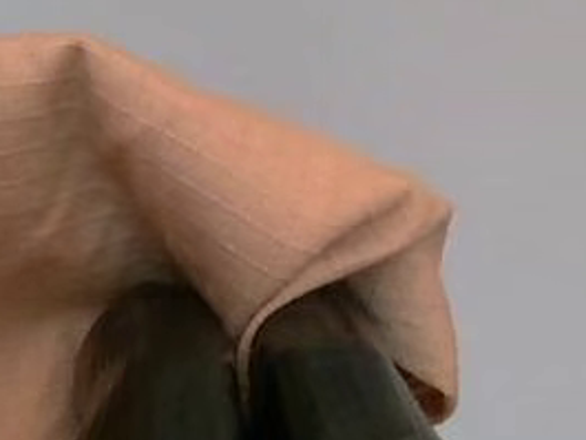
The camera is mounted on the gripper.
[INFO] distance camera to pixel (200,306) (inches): 3.1
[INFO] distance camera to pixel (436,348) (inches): 3.7
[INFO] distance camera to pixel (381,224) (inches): 3.4
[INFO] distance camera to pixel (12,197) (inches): 3.3
